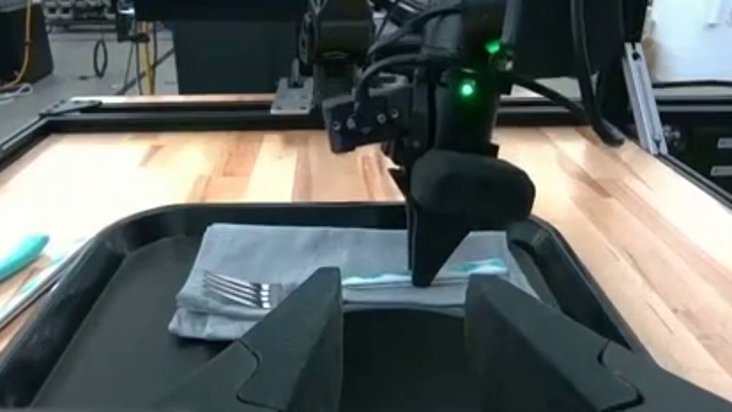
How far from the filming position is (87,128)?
2.335 ft

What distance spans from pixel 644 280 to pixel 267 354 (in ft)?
1.35

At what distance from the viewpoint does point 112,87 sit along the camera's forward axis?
3.58 m

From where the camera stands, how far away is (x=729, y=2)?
3436 mm

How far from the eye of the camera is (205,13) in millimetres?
1023

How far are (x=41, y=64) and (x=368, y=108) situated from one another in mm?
4035

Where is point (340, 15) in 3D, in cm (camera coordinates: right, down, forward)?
(-3.0, -21.9, 65.1)

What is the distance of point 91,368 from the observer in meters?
0.33

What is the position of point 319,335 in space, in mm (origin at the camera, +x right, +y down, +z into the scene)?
(-6, 17, 77)

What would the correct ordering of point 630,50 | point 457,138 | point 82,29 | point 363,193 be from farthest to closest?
point 82,29, point 630,50, point 363,193, point 457,138

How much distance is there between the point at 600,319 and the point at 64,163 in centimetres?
55.4

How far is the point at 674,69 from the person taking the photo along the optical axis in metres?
3.69

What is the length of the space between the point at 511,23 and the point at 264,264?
0.796 ft

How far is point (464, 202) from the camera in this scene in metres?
0.30

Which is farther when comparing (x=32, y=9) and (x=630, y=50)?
(x=32, y=9)

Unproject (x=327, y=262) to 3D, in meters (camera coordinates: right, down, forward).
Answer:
(-0.029, 0.042, 0.426)

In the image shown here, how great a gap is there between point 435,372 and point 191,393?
0.29 m

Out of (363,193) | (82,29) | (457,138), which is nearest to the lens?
(457,138)

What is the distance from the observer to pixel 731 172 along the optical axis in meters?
0.78

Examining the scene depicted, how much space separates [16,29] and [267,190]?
3749mm

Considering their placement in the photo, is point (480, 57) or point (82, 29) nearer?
point (480, 57)

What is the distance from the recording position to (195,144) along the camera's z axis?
2.199 ft

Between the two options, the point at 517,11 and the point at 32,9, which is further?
the point at 32,9
